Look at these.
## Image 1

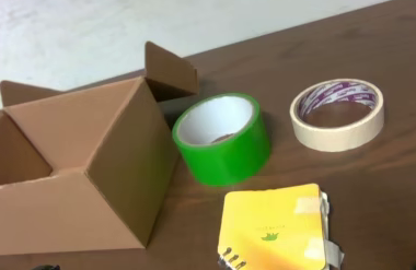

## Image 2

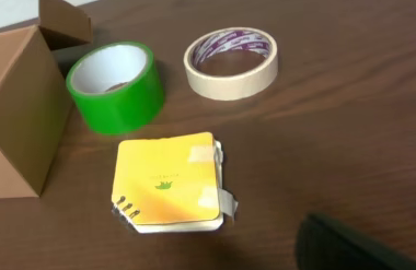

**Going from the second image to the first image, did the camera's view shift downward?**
No

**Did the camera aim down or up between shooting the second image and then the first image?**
Up

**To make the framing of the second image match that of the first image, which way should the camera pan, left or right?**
Left

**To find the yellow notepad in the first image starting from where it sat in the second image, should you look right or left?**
Right

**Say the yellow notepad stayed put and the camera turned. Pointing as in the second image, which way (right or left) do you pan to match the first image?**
Left

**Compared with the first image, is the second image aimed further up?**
No

